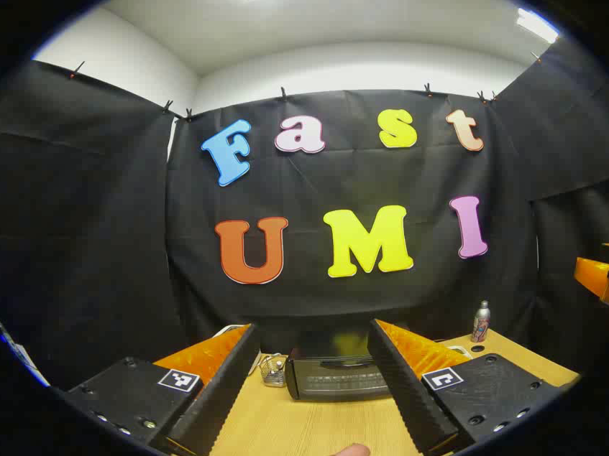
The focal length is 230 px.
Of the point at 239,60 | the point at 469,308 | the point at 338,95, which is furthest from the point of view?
the point at 239,60

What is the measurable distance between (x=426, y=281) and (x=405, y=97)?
3.316 ft

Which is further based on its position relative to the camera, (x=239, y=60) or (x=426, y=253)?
(x=239, y=60)

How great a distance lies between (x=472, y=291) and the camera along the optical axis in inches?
27.82

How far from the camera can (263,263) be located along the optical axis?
0.854 meters

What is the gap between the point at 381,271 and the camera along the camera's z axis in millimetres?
783

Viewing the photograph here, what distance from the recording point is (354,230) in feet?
2.747

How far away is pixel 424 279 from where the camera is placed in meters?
0.744

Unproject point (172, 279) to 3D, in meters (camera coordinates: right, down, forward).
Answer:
(-0.572, 0.253, 0.852)

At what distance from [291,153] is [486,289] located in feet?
3.470

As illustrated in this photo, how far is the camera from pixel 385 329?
4.84 inches

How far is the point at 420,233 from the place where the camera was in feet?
2.599

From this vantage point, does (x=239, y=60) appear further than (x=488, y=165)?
Yes

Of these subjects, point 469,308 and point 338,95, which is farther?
point 338,95

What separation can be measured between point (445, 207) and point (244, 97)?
50.55 inches

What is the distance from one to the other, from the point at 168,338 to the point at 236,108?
1.258 metres

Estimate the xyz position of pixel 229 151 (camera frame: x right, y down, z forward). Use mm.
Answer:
(-346, -391, 954)

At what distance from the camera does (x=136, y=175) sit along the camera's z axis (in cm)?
75.0

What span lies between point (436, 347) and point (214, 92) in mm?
1731

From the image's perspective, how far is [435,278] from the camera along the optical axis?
73.6cm

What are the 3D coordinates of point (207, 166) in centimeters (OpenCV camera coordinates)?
(-45.1, -31.8, 96.2)

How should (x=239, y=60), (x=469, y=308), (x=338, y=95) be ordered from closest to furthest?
1. (x=469, y=308)
2. (x=338, y=95)
3. (x=239, y=60)

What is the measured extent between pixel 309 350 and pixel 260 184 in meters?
0.728
